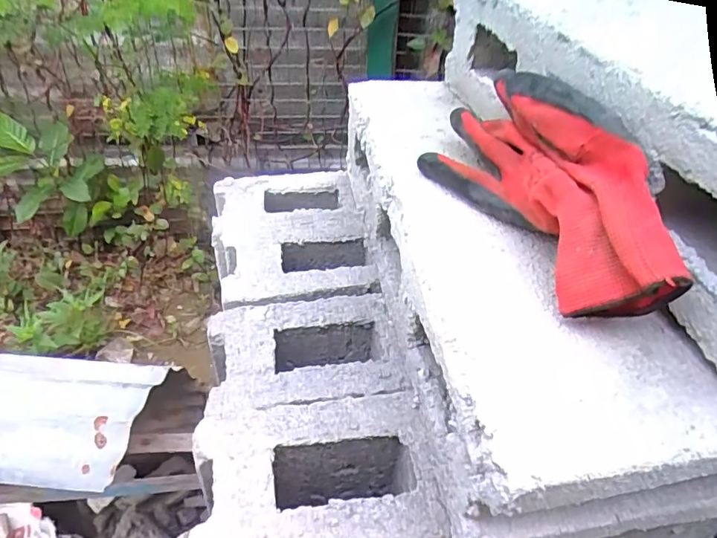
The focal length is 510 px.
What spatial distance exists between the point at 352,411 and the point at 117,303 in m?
1.41

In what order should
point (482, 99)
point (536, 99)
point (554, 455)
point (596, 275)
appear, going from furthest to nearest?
point (482, 99)
point (536, 99)
point (596, 275)
point (554, 455)

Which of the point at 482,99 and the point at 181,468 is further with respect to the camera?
the point at 181,468

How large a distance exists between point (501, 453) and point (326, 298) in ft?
0.72

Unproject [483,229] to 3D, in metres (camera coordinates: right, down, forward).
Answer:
(0.078, -0.024, 0.316)

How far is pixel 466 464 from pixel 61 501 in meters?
1.33

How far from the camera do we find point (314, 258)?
1.546 ft

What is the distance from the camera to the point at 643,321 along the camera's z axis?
10.56 inches

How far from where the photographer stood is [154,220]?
1.42 m

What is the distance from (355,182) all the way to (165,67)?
1207 mm

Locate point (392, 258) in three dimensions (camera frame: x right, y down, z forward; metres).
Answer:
(0.026, -0.008, 0.395)

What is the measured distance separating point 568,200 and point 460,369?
0.11 meters

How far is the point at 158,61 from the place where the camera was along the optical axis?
4.754ft

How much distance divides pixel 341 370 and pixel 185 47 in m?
1.30

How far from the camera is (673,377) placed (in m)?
0.24

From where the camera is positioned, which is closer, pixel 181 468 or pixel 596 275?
pixel 596 275

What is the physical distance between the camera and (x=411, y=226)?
1.040ft

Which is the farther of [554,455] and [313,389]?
[313,389]

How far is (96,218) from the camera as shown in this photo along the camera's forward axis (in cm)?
163.1

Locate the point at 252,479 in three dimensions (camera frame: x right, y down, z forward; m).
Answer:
(-0.061, 0.121, 0.290)

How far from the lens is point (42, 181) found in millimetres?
1505

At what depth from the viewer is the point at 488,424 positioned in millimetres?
217

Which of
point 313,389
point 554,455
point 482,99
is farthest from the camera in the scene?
point 482,99
